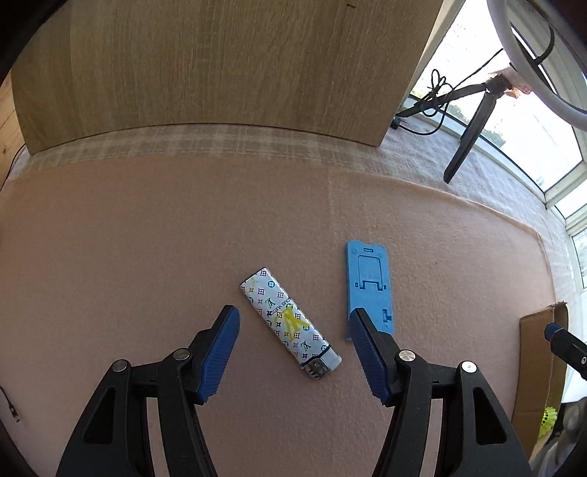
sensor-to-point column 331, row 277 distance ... 165 mm
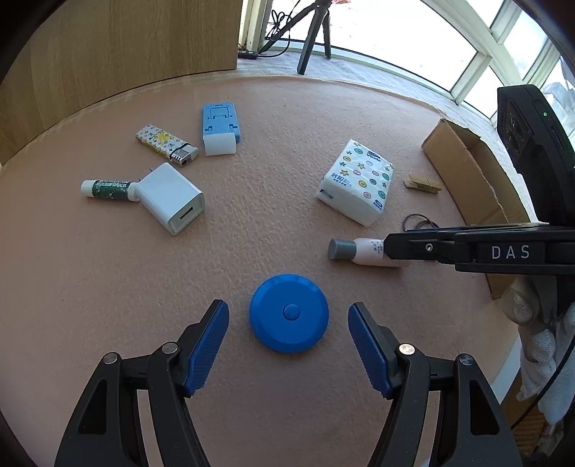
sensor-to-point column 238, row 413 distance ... 108 mm
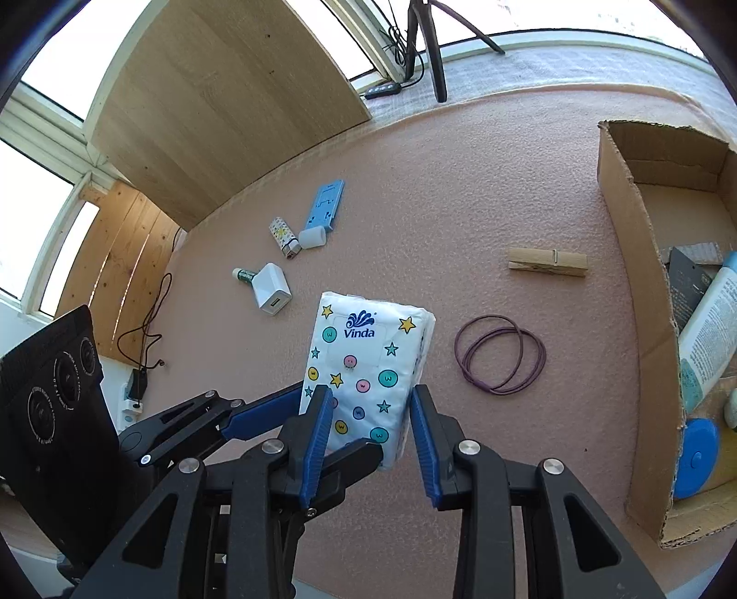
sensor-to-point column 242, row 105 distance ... 327 mm
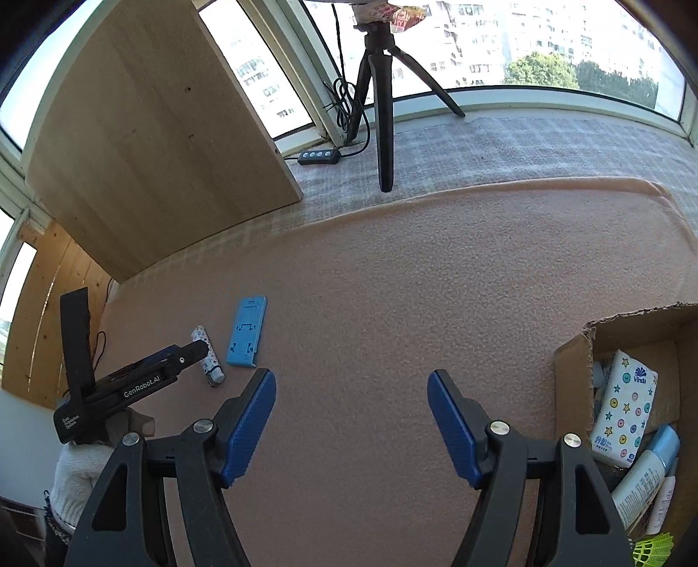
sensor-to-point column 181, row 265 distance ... 385 mm
